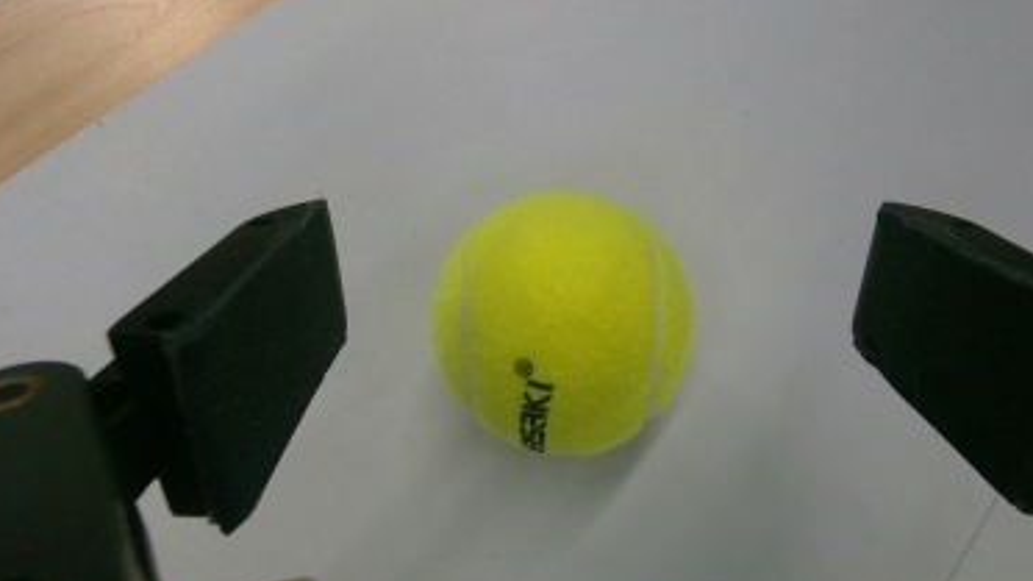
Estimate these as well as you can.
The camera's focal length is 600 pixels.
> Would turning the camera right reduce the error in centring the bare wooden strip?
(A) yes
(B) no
B
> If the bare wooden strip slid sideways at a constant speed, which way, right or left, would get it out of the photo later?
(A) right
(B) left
A
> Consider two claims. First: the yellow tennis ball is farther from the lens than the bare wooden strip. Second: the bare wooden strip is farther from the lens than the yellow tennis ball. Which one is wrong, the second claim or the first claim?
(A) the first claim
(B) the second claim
A
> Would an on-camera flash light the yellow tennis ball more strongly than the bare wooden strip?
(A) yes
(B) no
A
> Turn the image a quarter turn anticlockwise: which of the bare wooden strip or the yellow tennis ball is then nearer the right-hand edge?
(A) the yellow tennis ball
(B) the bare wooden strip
A
